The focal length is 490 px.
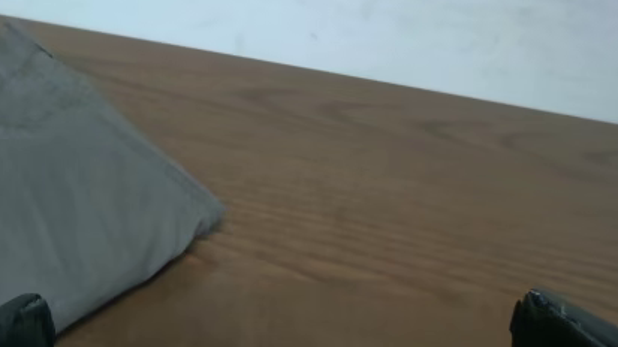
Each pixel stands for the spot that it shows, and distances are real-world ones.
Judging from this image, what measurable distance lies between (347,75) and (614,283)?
1.169 feet

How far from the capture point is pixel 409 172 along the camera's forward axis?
1.507ft

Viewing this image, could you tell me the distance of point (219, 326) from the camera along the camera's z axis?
0.28 metres

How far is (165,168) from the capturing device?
1.125 feet

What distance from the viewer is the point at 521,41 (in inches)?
22.89

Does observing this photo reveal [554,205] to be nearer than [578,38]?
Yes

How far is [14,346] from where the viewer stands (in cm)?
8.1

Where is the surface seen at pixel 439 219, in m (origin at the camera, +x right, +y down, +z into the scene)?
(0.107, 0.037, 0.411)

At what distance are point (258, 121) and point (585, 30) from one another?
15.88 inches

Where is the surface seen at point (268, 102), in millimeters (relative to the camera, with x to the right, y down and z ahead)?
(-44, -76, 518)

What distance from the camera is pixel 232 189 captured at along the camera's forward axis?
0.39 meters

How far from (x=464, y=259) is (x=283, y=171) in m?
0.16

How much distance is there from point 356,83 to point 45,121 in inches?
14.73

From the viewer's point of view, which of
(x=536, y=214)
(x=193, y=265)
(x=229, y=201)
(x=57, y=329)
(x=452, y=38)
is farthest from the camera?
(x=452, y=38)

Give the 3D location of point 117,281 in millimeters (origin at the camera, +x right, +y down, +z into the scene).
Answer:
(-109, 62, 274)

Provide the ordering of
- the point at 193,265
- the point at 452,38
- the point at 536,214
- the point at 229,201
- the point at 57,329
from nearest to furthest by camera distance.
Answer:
the point at 57,329 → the point at 193,265 → the point at 229,201 → the point at 536,214 → the point at 452,38

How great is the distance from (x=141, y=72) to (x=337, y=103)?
21.9 centimetres

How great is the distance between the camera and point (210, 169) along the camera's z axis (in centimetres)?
40.2

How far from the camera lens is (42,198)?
0.918ft

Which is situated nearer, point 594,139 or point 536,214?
point 536,214

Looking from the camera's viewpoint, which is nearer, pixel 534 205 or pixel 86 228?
pixel 86 228

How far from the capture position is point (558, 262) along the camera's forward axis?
15.66 inches

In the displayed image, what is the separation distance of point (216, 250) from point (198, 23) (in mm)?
336
